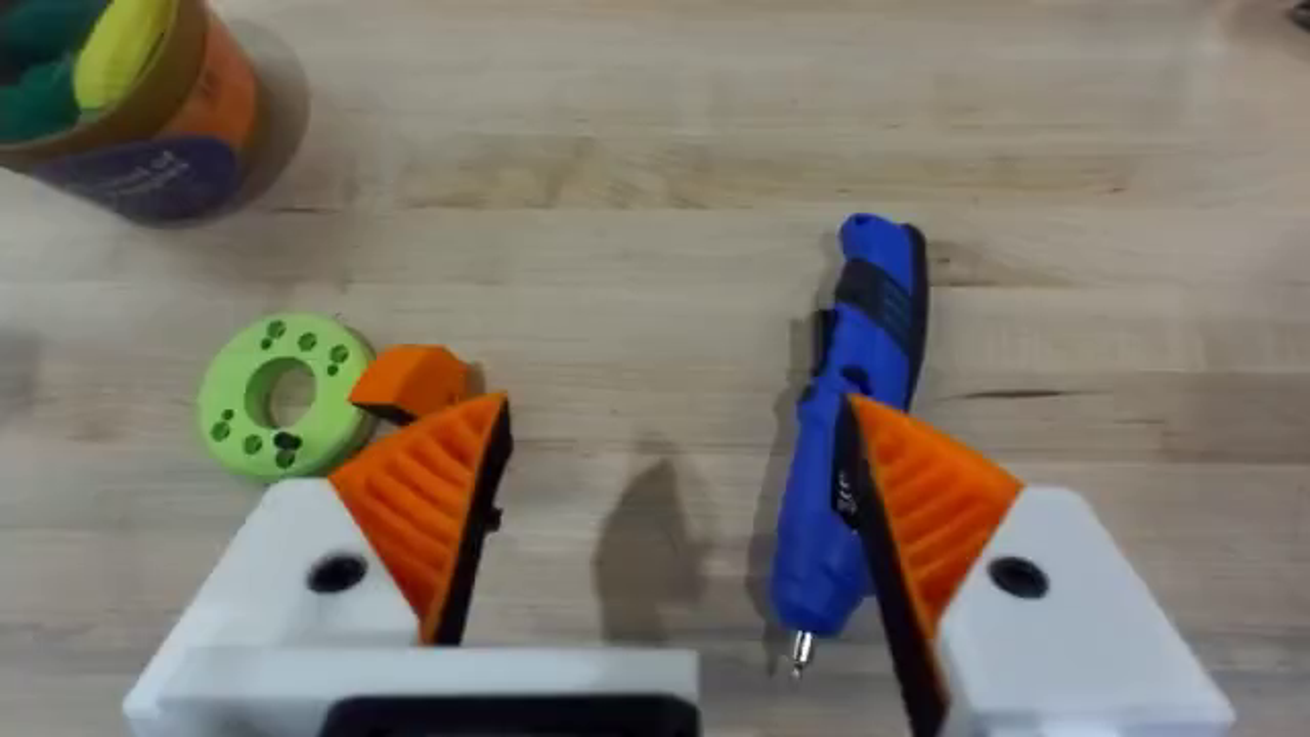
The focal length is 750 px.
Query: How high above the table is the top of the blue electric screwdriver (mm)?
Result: 44
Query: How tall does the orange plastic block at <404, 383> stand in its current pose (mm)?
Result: 85
